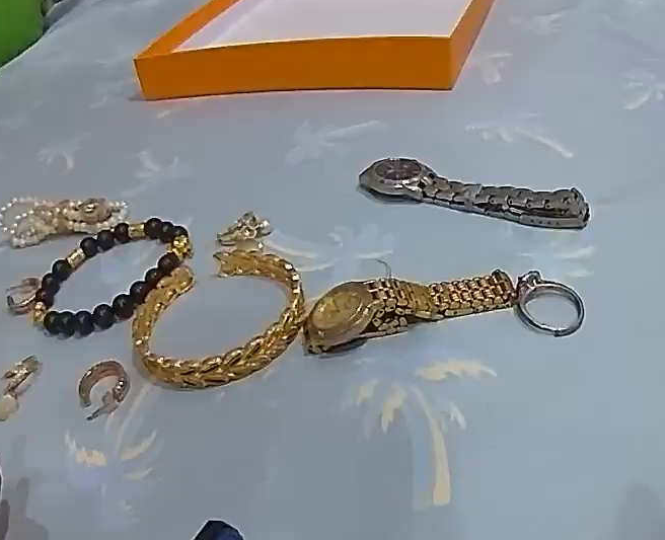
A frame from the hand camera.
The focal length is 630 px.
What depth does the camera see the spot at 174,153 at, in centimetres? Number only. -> 32.3
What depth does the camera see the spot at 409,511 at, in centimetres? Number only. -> 14.2
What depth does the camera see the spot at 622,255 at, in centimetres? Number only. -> 20.1
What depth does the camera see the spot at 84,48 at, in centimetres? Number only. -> 53.1
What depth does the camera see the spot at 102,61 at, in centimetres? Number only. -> 50.1
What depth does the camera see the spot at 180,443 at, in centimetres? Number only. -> 17.3
